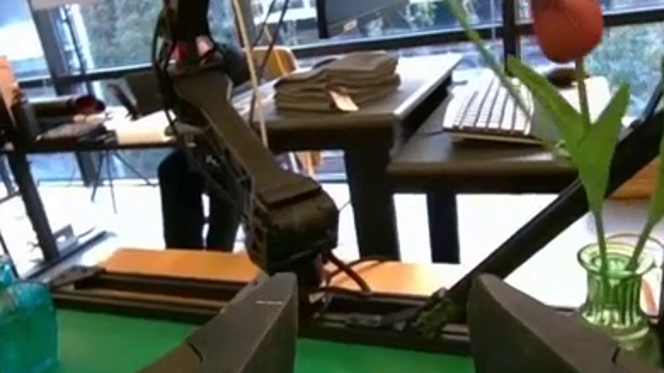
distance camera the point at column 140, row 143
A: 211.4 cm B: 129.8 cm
A
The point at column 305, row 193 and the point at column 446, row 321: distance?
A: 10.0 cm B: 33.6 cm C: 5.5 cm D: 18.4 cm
D
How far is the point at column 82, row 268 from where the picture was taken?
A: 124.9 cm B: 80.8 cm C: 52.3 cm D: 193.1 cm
B
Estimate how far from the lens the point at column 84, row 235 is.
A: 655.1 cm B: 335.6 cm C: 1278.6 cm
B
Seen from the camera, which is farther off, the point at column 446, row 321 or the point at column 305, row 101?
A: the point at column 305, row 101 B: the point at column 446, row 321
A
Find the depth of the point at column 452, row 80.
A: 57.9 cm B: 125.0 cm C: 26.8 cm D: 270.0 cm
B
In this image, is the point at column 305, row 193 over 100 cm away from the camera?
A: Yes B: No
B
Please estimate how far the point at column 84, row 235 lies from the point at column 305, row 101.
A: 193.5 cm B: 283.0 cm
B
